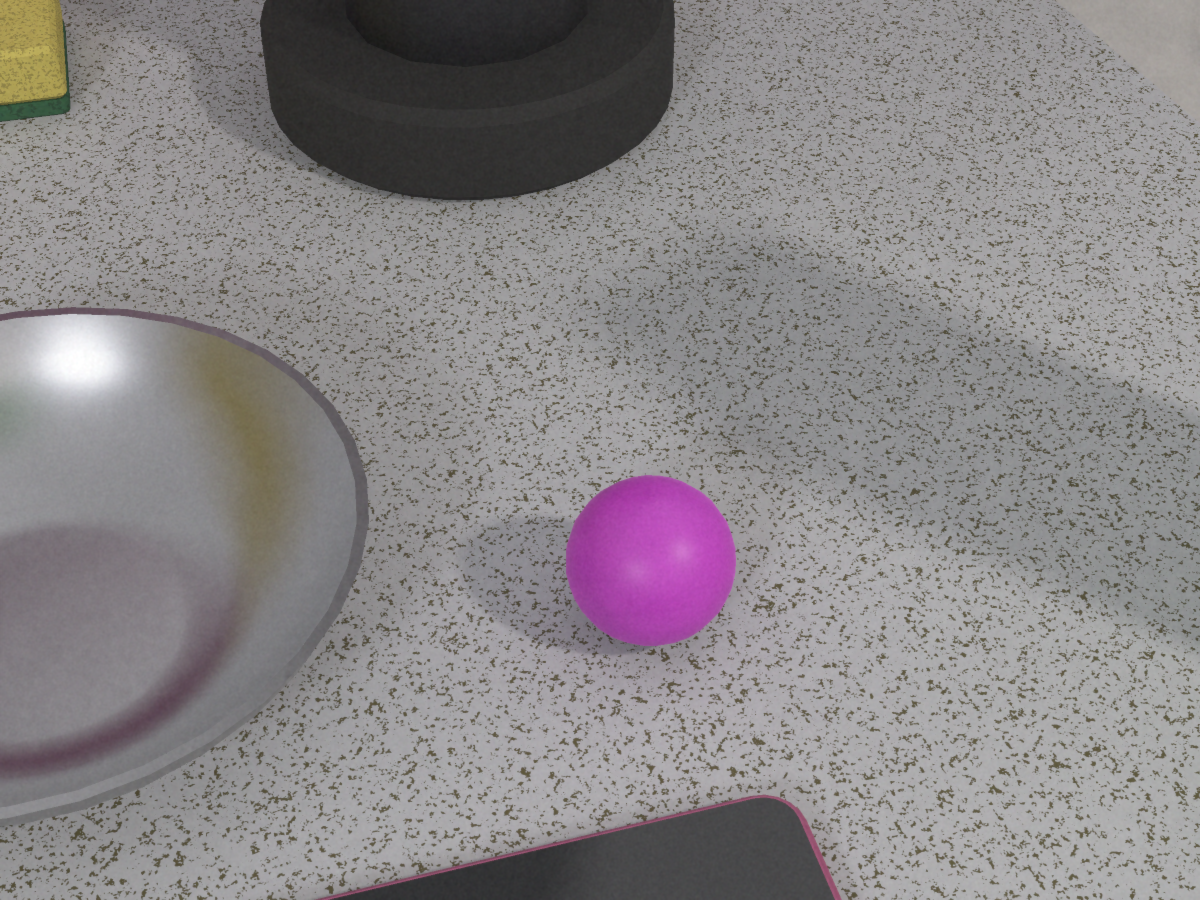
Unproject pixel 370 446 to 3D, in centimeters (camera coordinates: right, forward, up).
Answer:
(-6.5, 53.5, 0.1)

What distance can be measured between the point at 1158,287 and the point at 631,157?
178 millimetres

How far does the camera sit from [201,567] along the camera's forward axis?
0.495 metres

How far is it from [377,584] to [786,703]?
112mm

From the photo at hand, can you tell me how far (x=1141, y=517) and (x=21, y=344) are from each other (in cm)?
31.0

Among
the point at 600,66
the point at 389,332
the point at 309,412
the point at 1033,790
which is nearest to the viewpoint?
the point at 1033,790

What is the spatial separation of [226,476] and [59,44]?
0.748 ft

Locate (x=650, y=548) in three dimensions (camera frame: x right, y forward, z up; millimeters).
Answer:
(12, 452, -24)

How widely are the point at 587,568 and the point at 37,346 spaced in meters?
0.172

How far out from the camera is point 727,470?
52.8 centimetres

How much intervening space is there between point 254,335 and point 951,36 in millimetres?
292

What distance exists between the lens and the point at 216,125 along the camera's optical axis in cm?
65.3

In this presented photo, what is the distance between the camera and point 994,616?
19.23 inches

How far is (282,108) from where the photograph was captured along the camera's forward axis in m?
0.634

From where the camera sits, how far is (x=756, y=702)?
0.468 m

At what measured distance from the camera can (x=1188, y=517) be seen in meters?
0.515

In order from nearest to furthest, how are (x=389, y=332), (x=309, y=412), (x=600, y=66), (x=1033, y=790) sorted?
(x=1033, y=790), (x=309, y=412), (x=389, y=332), (x=600, y=66)

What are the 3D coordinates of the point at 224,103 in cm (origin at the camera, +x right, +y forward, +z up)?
(-13.2, 66.3, 12.2)

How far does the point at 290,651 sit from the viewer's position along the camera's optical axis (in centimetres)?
44.8

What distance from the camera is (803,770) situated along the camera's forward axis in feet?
1.485

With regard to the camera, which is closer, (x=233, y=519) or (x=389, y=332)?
(x=233, y=519)

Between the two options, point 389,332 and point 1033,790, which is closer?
point 1033,790

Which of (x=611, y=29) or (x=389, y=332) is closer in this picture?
(x=389, y=332)
